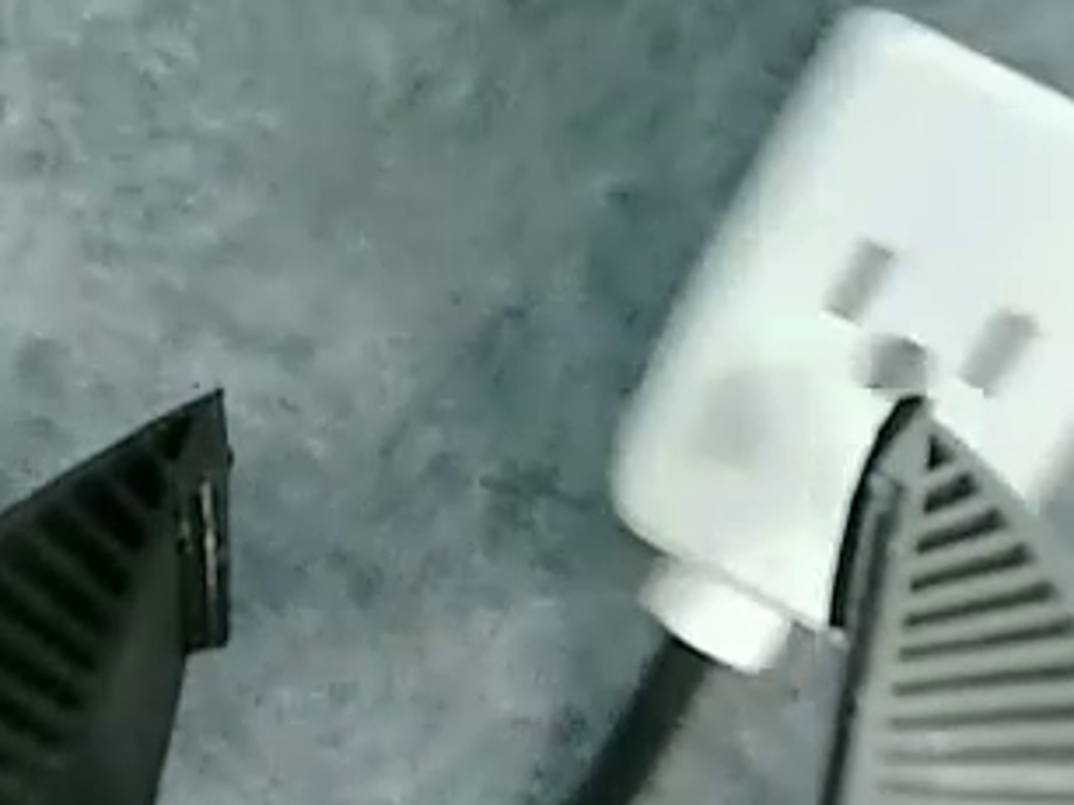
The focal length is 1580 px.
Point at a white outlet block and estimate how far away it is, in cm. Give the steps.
Position in the image: (946, 236)
Opposite edges: (728, 660), (1049, 90)
Apparent span = √((1049 - 728)² + (660 - 90)²) = 654 px
Actual span ≈ 5.9 cm
Distance from the camera = focal length · actual span / apparent span = 1580 · 5.9 / 654 = 14.3 cm
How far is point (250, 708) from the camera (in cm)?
16.0
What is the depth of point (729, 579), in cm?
14.4
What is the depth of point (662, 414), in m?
0.144
